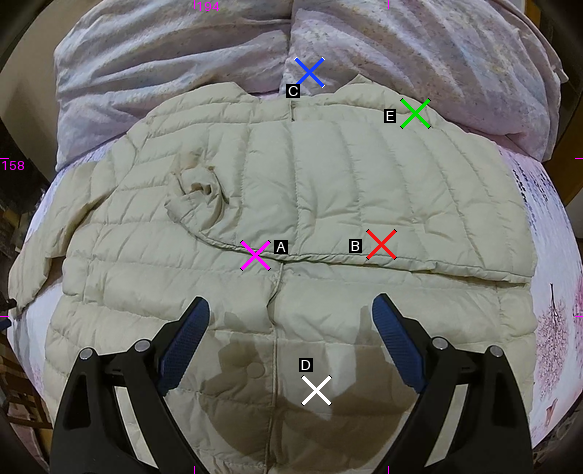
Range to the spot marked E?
235 mm.
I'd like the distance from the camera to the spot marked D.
110 mm.
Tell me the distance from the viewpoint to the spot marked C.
259 mm.
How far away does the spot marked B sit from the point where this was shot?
153 mm.
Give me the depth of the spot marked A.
158 mm.
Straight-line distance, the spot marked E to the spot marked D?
323 mm.
